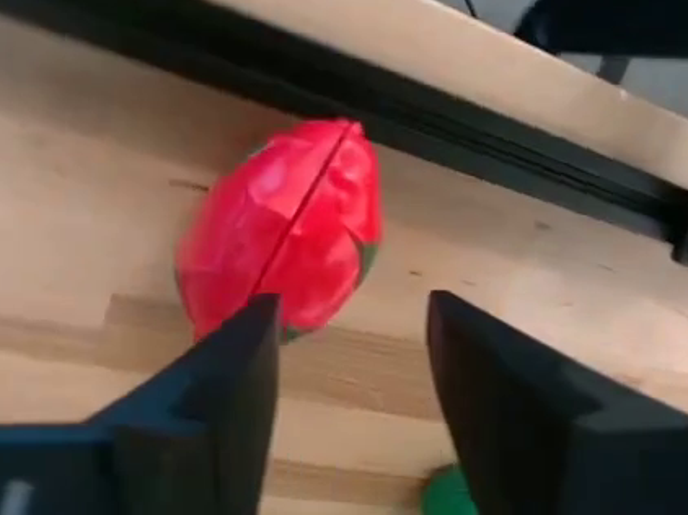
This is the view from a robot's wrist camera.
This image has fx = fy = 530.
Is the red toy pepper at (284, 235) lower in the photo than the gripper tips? No.
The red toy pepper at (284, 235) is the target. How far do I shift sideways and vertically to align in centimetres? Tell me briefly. Adjust 1.6 cm to the left and 1.6 cm up.
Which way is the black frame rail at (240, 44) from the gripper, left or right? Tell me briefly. Pretty sure it's left.
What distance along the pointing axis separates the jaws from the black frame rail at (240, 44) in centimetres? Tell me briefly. 1.9 cm.
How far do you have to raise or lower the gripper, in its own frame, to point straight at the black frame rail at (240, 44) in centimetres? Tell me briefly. Go 5.2 cm up.
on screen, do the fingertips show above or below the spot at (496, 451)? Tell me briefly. The fingertips appear above the spot at (496, 451) in the image.
